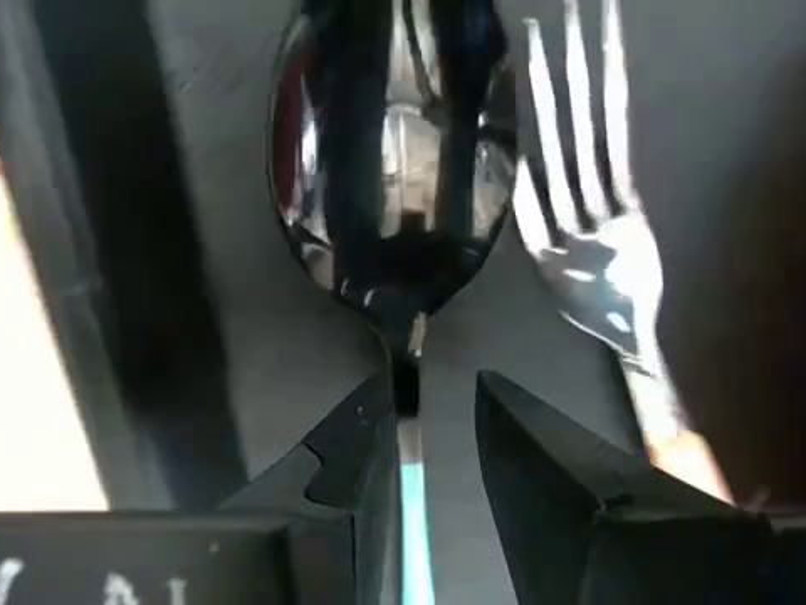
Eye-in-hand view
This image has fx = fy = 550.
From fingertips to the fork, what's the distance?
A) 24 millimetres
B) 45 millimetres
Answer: B)
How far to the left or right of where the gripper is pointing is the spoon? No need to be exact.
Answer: 9 millimetres to the left
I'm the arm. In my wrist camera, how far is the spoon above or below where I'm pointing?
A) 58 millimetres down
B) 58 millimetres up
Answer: B)
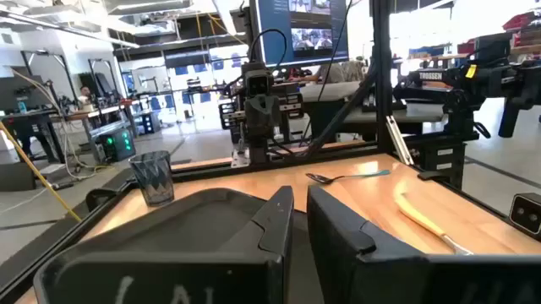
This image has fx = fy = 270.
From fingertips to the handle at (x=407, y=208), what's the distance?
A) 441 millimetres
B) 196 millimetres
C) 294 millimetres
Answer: A)
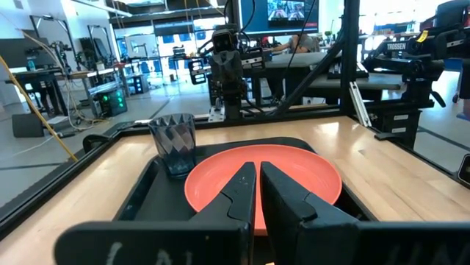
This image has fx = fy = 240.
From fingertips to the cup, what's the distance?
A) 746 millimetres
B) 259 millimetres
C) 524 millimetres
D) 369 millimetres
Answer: D)
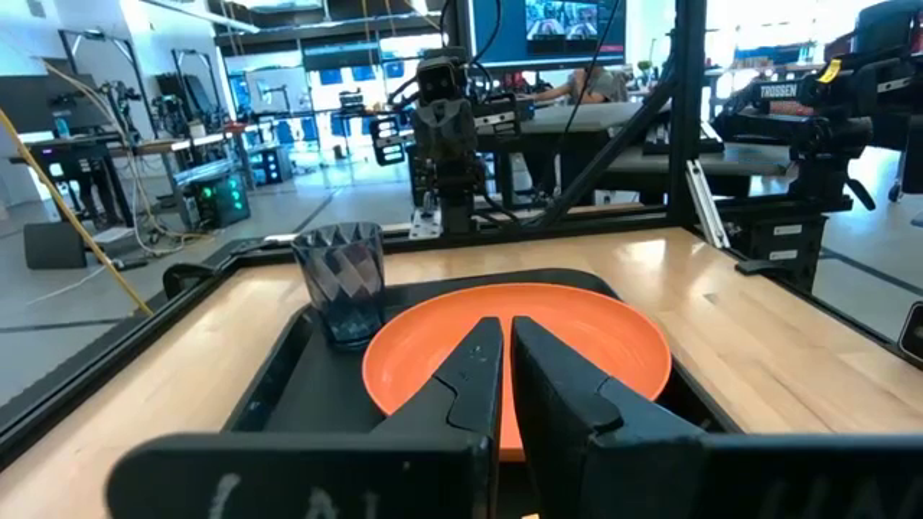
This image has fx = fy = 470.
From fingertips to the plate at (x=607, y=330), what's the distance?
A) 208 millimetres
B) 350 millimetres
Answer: B)
